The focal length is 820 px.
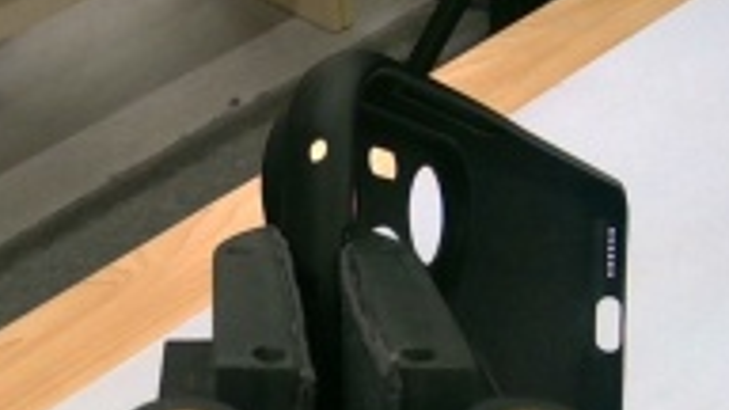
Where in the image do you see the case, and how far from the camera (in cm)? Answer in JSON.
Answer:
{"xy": [480, 267], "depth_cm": 18.8}

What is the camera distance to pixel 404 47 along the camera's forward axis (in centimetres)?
184.0

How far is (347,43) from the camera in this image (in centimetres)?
185.6

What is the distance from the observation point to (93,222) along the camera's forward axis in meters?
1.469

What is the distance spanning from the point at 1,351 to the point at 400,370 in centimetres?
45.9

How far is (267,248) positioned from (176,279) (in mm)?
411

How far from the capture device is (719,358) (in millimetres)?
419

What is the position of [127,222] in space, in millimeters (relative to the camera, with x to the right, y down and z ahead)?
(-436, 30, 1464)

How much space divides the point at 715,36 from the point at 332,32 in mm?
1347

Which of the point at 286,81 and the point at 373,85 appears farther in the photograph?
the point at 286,81

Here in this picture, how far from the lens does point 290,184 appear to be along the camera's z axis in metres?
0.127

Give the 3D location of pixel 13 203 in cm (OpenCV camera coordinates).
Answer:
(-68.4, -0.6, 152.1)

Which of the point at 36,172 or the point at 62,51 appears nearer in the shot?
the point at 36,172

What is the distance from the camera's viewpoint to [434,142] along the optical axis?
0.166 meters

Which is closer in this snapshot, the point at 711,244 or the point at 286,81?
the point at 711,244

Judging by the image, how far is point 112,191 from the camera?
152.6cm

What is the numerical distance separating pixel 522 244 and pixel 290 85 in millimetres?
1587

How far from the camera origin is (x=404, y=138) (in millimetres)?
148
